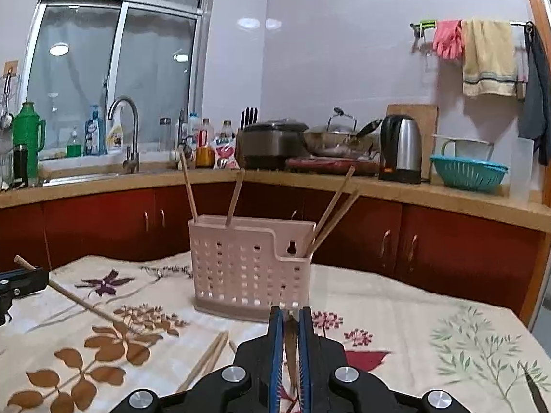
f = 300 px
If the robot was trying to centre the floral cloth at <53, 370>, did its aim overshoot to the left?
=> No.
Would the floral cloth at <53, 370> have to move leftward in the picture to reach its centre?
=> No.
